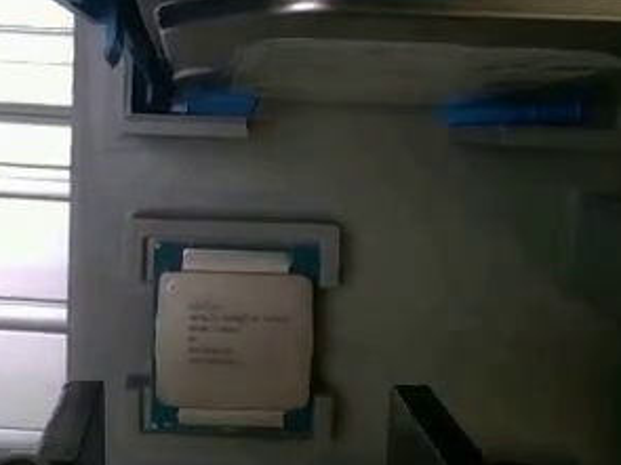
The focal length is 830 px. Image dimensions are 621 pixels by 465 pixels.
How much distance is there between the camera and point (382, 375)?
0.247 metres

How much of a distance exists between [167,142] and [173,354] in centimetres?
5.9

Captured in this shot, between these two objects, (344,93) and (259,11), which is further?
(344,93)

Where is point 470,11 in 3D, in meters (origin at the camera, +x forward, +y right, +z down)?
(0.091, 0.017, -0.024)

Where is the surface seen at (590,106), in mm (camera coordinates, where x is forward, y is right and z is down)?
(213, 67, -31)

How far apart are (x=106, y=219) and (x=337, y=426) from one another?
0.089 metres

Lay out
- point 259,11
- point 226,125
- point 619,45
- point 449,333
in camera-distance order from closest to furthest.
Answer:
point 259,11
point 619,45
point 226,125
point 449,333

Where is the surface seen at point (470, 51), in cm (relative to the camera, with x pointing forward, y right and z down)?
(12.3, 2.3, -2.6)

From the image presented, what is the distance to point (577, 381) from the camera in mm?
254

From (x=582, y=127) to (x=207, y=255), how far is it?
10.0 centimetres

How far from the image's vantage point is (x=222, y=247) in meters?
0.228

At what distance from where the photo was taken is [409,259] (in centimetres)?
24.4

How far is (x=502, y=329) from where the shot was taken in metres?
0.250

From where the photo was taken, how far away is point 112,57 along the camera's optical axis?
0.349 ft

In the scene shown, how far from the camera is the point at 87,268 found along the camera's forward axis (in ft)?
0.760

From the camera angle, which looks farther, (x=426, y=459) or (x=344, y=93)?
(x=344, y=93)

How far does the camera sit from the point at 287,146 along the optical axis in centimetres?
23.5

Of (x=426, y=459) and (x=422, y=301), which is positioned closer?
(x=426, y=459)

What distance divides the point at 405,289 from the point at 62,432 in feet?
0.452

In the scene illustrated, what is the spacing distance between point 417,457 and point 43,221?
0.142 m

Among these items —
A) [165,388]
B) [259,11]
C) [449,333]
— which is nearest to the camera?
[259,11]

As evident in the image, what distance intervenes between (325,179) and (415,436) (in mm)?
112

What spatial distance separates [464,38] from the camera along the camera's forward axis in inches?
4.35
